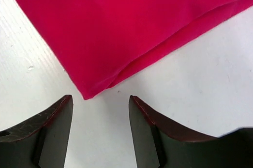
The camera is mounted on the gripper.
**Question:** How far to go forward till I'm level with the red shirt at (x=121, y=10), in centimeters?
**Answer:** Looks like 8.2 centimeters.

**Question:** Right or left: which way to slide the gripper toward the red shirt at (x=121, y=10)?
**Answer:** Easy: right.

